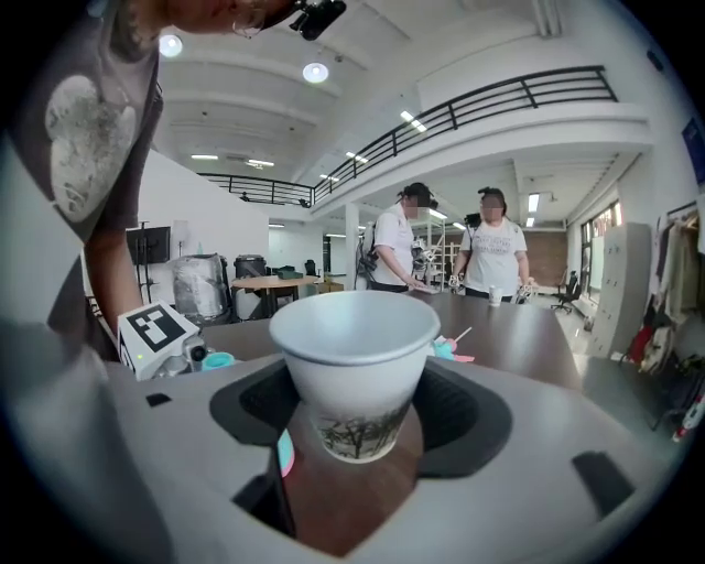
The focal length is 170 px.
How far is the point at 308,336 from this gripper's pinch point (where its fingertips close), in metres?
0.037

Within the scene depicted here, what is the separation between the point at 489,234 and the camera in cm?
106.8

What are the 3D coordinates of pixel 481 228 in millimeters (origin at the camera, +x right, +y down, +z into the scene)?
(1029, -379, 1125)

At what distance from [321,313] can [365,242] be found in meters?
1.258

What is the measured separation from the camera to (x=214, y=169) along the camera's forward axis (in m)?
3.810

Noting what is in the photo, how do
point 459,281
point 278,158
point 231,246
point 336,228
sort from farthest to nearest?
point 336,228 → point 278,158 → point 231,246 → point 459,281

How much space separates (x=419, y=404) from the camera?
0.238ft

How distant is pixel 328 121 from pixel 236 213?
3323 millimetres

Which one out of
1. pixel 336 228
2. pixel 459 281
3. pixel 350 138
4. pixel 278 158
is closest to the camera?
pixel 459 281

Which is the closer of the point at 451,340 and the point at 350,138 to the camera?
the point at 451,340

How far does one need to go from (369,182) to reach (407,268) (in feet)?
9.464

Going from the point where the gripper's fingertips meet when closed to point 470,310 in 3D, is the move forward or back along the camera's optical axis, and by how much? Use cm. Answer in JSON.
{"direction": "forward", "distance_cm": 51.6}

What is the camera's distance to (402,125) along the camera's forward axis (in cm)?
250.6

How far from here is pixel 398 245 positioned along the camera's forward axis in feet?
3.770

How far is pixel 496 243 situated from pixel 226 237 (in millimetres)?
3999

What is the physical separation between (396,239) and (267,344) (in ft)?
3.256

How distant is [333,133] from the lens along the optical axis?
3548 millimetres

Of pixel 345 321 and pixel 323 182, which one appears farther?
pixel 323 182

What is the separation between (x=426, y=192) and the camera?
1.070 meters

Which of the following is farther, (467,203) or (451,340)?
(467,203)

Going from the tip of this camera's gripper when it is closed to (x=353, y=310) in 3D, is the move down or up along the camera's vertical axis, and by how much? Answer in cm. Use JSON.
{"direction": "up", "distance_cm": 3.2}

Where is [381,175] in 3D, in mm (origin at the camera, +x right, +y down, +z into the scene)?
(538, -2005, 3021)

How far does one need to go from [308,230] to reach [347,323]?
20.772 feet

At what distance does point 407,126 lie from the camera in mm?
2475

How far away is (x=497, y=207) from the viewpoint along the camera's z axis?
999 millimetres

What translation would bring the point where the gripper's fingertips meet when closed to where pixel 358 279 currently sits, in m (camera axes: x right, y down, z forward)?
(0.039, -0.019, 1.326)

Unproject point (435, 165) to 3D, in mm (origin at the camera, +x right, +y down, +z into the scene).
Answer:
(1260, -1711, 2162)
